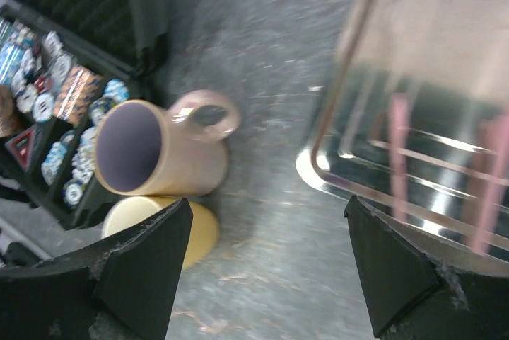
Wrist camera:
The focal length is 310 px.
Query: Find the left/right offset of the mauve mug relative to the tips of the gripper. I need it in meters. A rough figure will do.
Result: Left 0.14 metres
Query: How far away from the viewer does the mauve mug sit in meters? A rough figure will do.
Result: 0.34 metres
